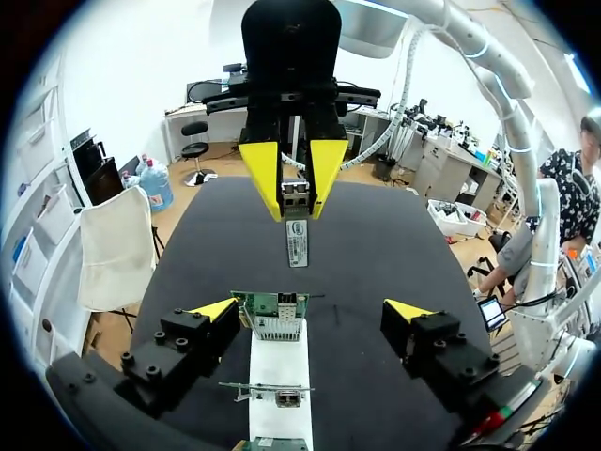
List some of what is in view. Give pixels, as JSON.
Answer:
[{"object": "optical module", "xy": [296, 236]}]

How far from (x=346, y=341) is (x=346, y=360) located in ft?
0.101

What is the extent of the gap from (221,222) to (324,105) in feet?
1.188

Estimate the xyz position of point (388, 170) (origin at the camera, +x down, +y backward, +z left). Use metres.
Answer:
(-0.725, -2.212, -0.963)

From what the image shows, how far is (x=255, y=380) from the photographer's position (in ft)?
0.653

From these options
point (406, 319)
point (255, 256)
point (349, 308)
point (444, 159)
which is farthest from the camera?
point (444, 159)

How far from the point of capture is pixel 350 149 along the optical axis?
104.70 inches

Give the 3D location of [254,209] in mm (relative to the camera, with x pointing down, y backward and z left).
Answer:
(-47, -456, 130)

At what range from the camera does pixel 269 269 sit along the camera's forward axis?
1.124 ft

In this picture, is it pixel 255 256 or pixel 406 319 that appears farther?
pixel 255 256

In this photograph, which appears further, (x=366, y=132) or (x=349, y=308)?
(x=366, y=132)

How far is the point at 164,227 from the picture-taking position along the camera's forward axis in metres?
1.366

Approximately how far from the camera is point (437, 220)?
154.3 centimetres

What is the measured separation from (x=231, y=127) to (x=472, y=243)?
3591 millimetres

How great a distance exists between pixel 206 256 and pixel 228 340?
30.6 cm

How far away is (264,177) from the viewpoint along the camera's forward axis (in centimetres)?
12.0

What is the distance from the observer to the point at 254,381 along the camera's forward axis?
198mm

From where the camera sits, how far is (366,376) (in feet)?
0.718
